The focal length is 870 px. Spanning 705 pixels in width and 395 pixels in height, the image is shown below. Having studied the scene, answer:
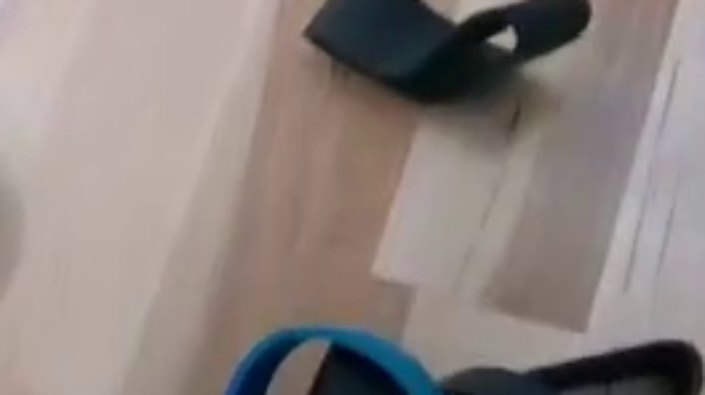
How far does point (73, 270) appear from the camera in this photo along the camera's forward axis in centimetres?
19.2

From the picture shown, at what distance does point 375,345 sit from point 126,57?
100mm

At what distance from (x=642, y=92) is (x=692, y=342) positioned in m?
0.053

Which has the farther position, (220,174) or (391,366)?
(220,174)

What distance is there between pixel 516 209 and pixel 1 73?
12.9 cm

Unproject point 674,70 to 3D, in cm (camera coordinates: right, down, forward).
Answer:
(6.5, -2.5, 18.9)

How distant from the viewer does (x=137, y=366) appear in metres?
0.182

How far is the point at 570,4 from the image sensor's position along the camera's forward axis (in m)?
0.172

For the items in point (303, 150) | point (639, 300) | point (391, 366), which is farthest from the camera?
point (303, 150)

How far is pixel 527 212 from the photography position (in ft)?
0.598

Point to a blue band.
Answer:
[319,366]

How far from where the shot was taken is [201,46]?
20.7 cm

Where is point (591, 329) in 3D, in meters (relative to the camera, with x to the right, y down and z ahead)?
(0.046, 0.026, 0.172)

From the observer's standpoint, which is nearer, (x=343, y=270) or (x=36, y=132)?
(x=343, y=270)

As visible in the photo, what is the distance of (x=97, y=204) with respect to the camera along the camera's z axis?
19.7 cm

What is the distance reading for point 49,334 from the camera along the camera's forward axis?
0.187 meters

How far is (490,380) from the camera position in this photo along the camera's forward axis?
154 mm

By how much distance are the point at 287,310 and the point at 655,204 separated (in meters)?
0.077
